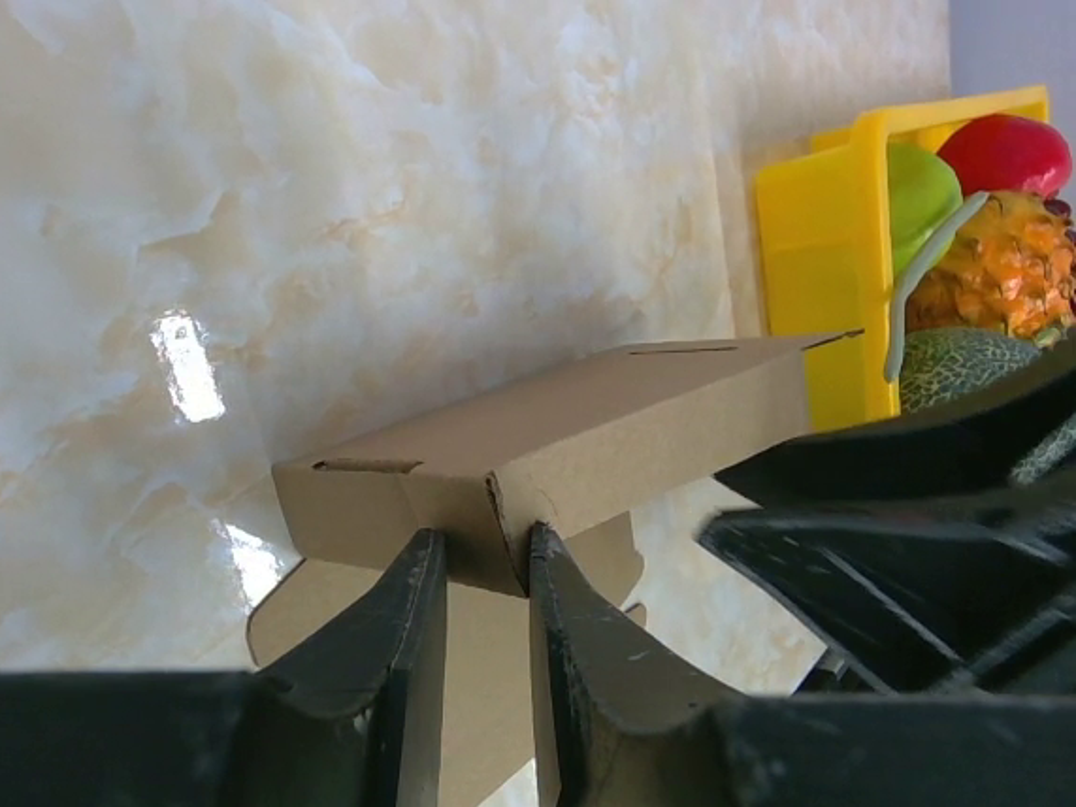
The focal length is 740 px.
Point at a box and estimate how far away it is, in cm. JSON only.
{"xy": [568, 447], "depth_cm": 14.9}
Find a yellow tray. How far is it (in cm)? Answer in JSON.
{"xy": [822, 202], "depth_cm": 33.0}
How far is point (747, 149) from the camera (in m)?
0.352
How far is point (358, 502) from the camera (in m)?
0.165
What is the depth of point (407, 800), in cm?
6.4
